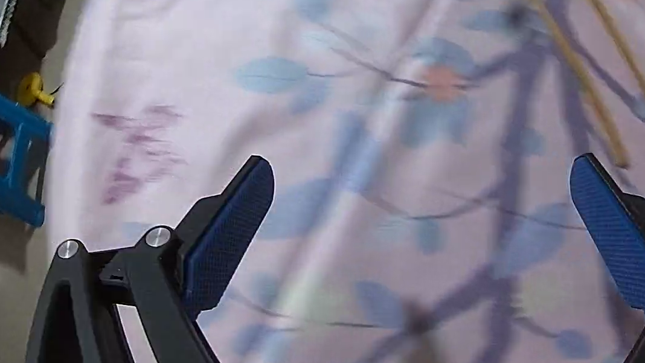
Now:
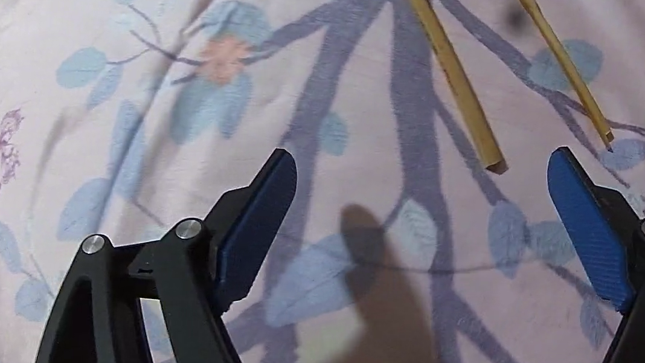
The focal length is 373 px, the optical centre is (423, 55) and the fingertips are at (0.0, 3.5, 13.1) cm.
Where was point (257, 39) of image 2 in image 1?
[465, 71]
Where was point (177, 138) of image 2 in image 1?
[410, 144]
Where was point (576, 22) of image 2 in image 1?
out of view
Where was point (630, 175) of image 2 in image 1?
out of view
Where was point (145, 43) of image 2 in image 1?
[355, 62]
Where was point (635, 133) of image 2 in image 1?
out of view
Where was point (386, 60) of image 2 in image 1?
[554, 93]
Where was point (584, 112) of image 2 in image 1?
out of view
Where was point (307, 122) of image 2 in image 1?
[513, 133]
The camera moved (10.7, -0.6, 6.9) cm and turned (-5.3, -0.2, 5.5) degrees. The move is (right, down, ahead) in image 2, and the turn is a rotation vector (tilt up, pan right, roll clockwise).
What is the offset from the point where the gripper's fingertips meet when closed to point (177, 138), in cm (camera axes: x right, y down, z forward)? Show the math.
Match in image 1: (410, 144)
Lens distortion: too large to triangulate
Depth ≈ 13.8 cm
Right of the camera ≈ -11.1 cm
Down from the camera ≈ 3.8 cm
Offset = (right, down, depth) - fingertips = (-11.1, 3.8, 13.8) - (0.0, 3.5, 13.1) = (-11.1, 0.3, 0.7) cm
Between the fingers? no
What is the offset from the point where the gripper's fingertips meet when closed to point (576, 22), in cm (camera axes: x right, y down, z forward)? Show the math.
Match in image 1: out of view, so can't triangulate
Depth ≈ 18.6 cm
Right of the camera ≈ 8.1 cm
Down from the camera ≈ -1.8 cm
Offset = (right, down, depth) - fingertips = (8.1, -1.8, 18.6) - (0.0, 3.5, 13.1) = (8.1, -5.3, 5.5) cm
Between the fingers? no
